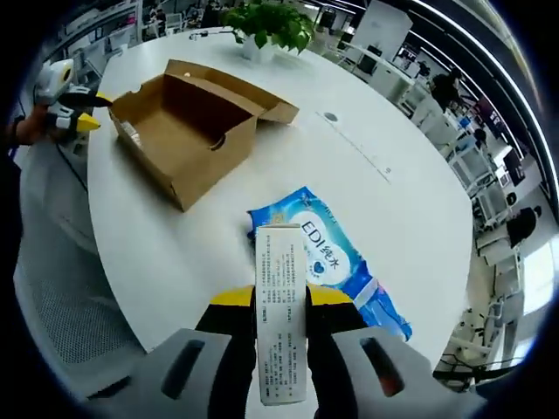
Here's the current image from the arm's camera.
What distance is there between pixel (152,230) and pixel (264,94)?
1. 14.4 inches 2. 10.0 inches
1
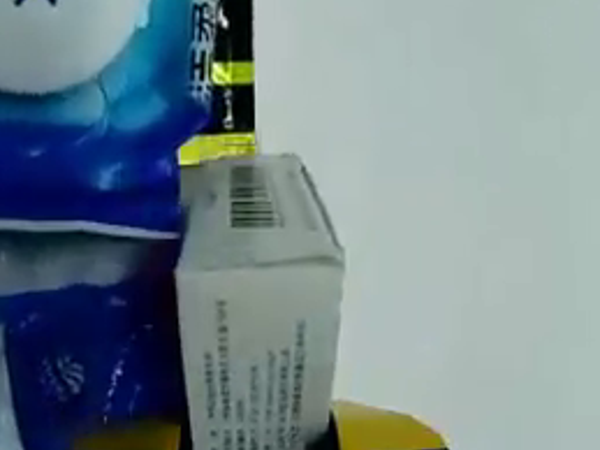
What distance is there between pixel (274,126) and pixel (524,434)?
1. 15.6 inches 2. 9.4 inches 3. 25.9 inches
2
